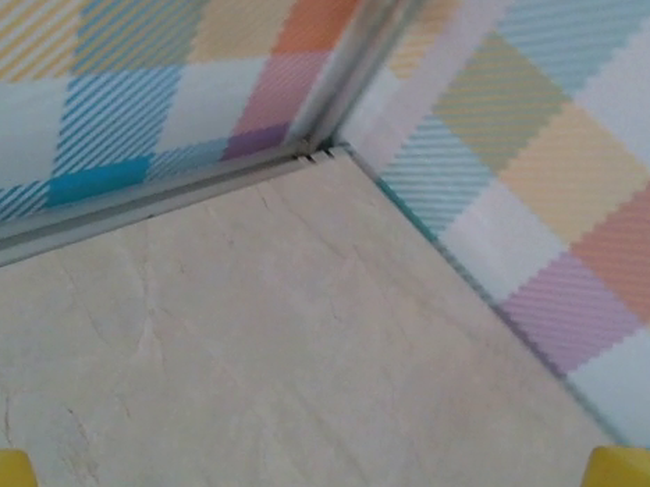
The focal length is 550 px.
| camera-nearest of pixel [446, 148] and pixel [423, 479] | pixel [423, 479] |
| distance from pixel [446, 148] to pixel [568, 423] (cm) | 26.3 |
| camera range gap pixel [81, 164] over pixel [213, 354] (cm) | 5.3 |
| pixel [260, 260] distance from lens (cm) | 40.4 |
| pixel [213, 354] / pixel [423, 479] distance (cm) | 15.9 |
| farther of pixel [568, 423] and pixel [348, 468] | pixel [568, 423] |
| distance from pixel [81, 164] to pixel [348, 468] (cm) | 27.8 |
